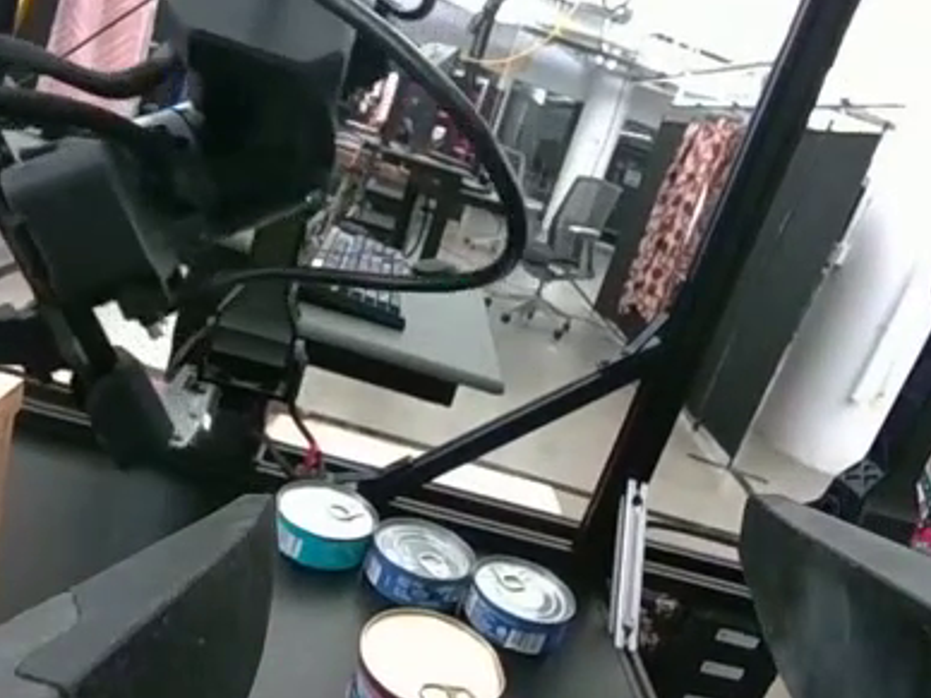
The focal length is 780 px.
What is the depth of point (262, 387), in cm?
68.5
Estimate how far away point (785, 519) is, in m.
0.10
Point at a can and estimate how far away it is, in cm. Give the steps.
Location: (418, 567)
Endpoints: (369, 548), (467, 581)
Apparent span = √((467 − 369)² + (581 − 548)²) = 103 px
Physical span ≈ 8.1 cm
Distance = focal length × physical span ÷ apparent span = 780 × 8.1 ÷ 103 = 61.3 cm
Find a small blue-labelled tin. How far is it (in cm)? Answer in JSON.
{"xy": [327, 519], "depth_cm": 63.3}
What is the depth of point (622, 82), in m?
5.18
